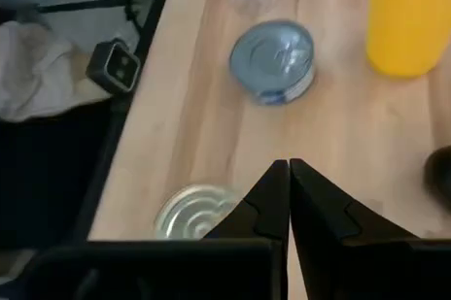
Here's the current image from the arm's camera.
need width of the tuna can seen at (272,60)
approximately 0.083 m
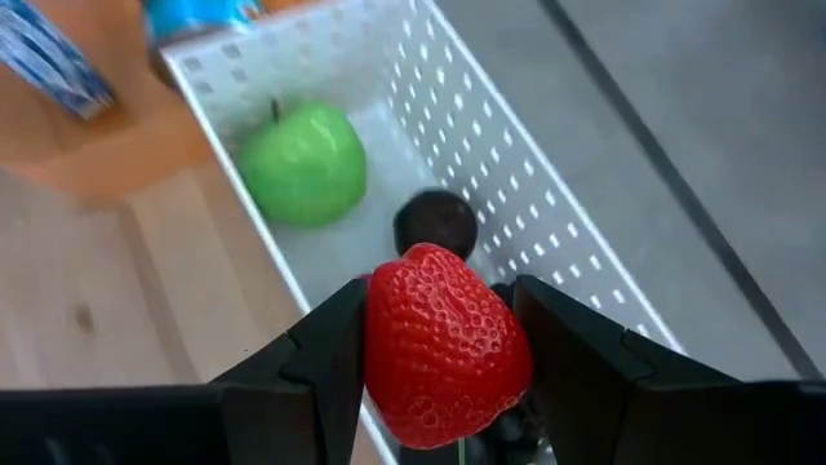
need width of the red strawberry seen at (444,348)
approximately 0.036 m
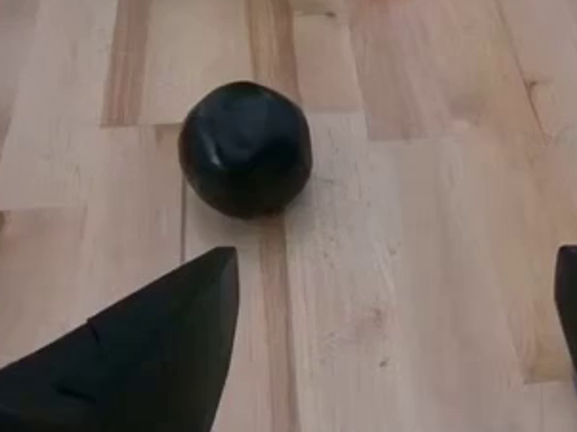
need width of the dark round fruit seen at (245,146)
approximately 0.055 m
